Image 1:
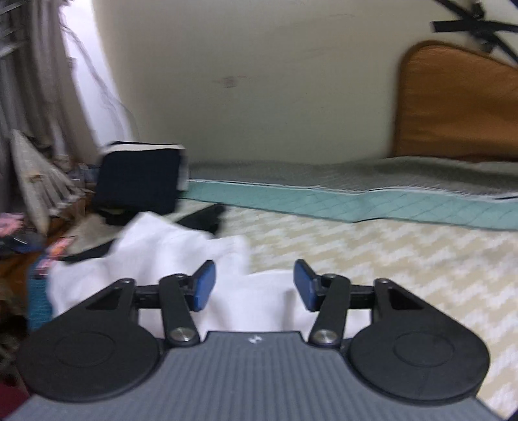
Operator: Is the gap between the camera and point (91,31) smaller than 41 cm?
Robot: nope
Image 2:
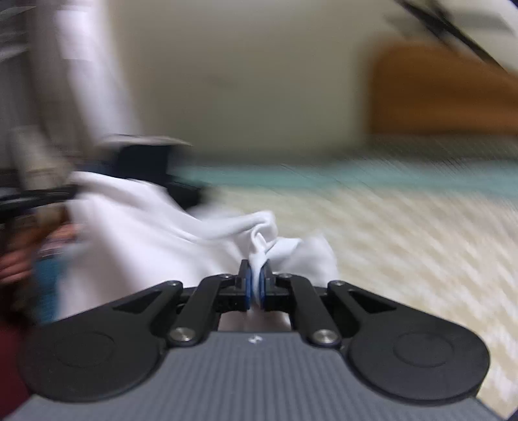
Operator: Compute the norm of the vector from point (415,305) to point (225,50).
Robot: About 64.6 cm apart.
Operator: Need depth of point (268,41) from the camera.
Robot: I'd estimate 45.1 cm.
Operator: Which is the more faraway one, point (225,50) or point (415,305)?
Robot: My answer is point (225,50).
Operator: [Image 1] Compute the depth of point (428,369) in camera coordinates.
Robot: Roughly 3.4 cm from the viewpoint.
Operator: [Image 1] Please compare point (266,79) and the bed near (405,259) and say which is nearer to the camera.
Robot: The bed near (405,259) is nearer the lens.
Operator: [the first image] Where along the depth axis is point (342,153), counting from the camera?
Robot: About 46.3 cm from the camera.
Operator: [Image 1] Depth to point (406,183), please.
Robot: I'd say 33.9 cm.
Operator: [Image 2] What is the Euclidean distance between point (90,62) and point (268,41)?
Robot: About 67.4 cm apart.
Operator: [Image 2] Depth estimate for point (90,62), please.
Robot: Approximately 61.1 cm.
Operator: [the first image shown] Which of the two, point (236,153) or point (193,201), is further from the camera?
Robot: Point (236,153), I'd say.
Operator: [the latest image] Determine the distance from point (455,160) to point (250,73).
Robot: About 49.6 cm.
